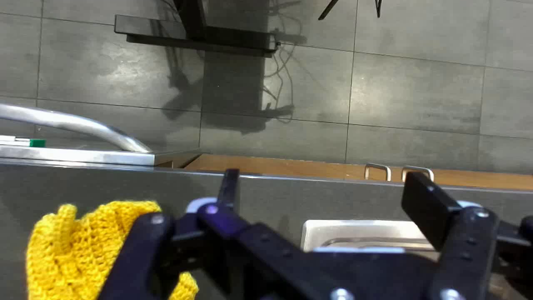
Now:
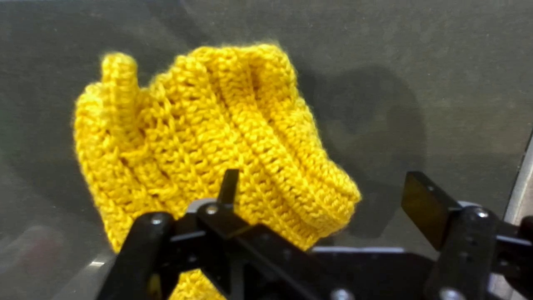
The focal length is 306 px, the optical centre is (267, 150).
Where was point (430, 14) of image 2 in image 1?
[240, 189]
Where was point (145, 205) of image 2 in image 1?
[62, 290]
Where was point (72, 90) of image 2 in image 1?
[31, 214]
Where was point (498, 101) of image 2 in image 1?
hidden
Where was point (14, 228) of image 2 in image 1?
out of view
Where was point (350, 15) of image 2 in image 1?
[200, 186]
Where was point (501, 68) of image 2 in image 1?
[278, 217]
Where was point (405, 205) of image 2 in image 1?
on the gripper
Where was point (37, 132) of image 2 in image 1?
out of view
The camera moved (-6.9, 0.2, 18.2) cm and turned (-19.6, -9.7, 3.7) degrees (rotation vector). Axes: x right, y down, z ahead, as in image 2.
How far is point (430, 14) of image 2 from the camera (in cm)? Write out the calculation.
In image 1: (240, 189)
Lens distortion: small
Corrected for the turn = (240, 189) rotated by (19.6, 9.7, -3.7) degrees = (292, 83)
Disparity in x = 292 - 430 = -138 px
Pixels from centre = 292 - 267 = 25 px
Depth = (focal length * move right - pixels from centre * move ahead) / disparity = (306 * (-6.9) - 25 * 18.2) / (-138) = (-2111.4 - 455) / (-138) = -2566.4 / (-138) = 18.6 cm
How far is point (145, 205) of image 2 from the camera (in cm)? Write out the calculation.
In image 1: (62, 290)
Lens distortion: small
Corrected for the turn = (62, 290) rotated by (19.6, 9.7, -3.7) degrees = (149, 179)
Disparity in y = 179 - 205 = -26 px
Pixels from centre = 179 - 150 = 29 px
Depth = (focal length * move down - pixels from centre * move ahead) / disparity = (306 * 0.2 - 29 * 18.2) / (-26) = (61.2 - 527.8) / (-26) = -466.6 / (-26) = 17.9 cm
